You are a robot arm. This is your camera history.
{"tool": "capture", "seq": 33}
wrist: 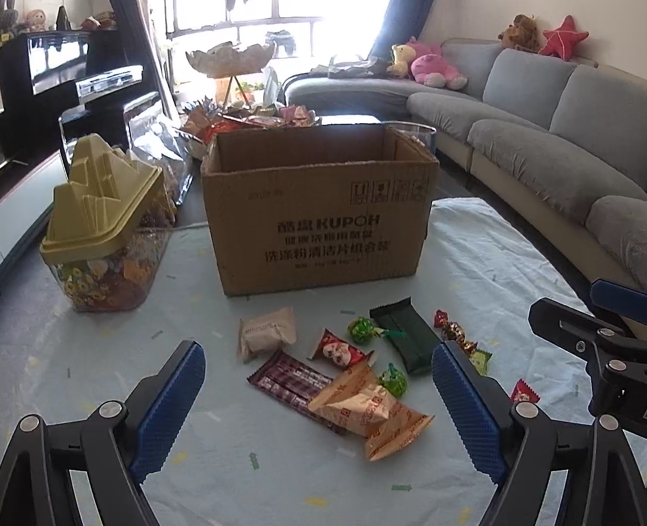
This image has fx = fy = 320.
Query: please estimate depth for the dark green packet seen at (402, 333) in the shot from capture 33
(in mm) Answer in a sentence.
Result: That's 302 millimetres.
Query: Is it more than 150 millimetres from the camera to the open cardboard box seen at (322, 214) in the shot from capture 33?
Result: Yes.
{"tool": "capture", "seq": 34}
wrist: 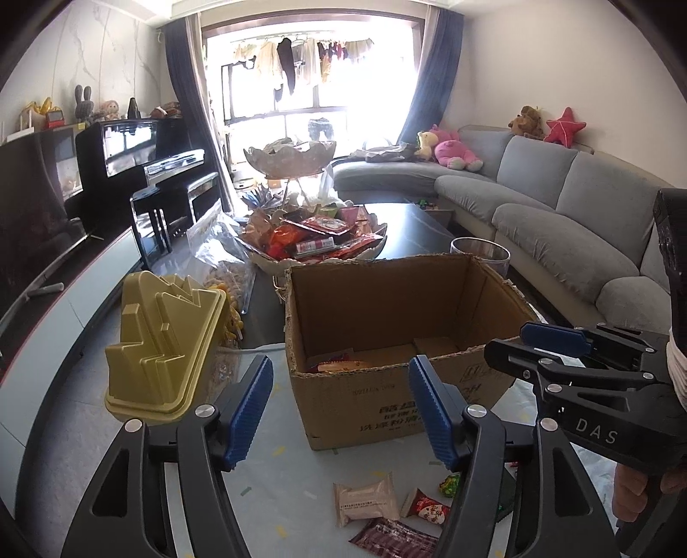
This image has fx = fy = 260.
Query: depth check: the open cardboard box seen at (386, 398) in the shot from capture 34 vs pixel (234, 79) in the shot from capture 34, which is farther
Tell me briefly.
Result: Looks like pixel (234, 79) in the shot from capture 34.
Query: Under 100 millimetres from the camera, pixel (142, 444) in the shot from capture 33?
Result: Yes.
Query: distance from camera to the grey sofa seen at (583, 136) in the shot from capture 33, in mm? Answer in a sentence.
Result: The grey sofa seen at (583, 136) in the shot from capture 33 sits about 1081 millimetres away.
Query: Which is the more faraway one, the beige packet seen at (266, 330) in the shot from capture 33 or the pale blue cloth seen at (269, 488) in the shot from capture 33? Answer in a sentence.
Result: The beige packet lies farther out.
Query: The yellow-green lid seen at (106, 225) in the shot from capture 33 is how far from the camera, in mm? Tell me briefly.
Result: Estimated at 282 millimetres.
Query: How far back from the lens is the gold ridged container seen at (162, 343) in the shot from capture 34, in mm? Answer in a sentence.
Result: Its depth is about 212 millimetres.
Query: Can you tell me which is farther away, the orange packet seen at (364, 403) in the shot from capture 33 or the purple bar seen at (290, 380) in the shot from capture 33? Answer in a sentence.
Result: The purple bar is further away.
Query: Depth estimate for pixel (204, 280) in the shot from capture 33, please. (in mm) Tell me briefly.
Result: Estimated at 376 millimetres.
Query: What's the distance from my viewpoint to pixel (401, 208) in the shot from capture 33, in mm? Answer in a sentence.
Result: The depth is 317 millimetres.
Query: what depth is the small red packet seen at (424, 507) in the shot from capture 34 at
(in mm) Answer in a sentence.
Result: The depth is 178 millimetres.
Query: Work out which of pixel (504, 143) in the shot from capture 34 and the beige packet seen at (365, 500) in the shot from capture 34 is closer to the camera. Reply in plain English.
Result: The beige packet seen at (365, 500) in the shot from capture 34, it seems.
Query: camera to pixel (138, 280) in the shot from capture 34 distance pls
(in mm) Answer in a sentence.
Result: That's 204 millimetres.
